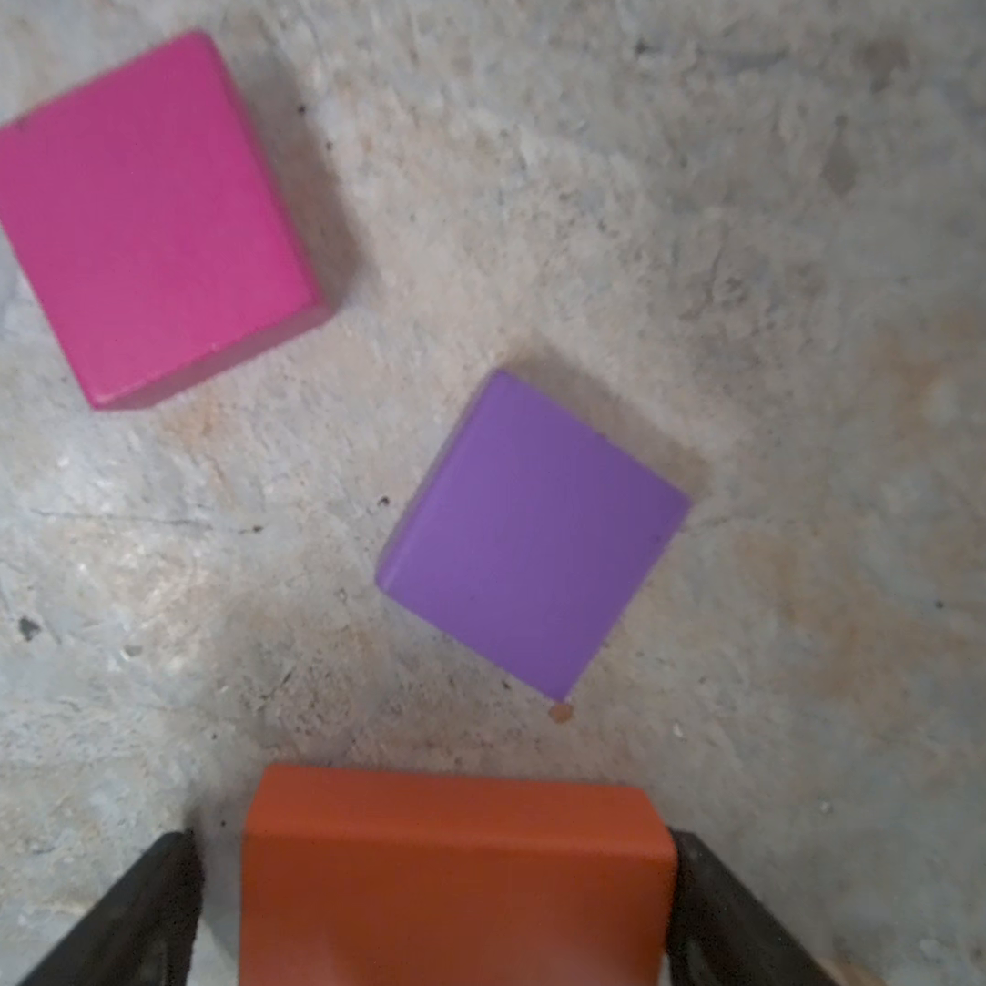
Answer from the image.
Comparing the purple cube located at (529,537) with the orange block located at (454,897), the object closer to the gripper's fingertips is the orange block.
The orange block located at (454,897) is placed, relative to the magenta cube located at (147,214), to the right in this shot.
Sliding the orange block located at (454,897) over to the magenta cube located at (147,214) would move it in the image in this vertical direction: up.
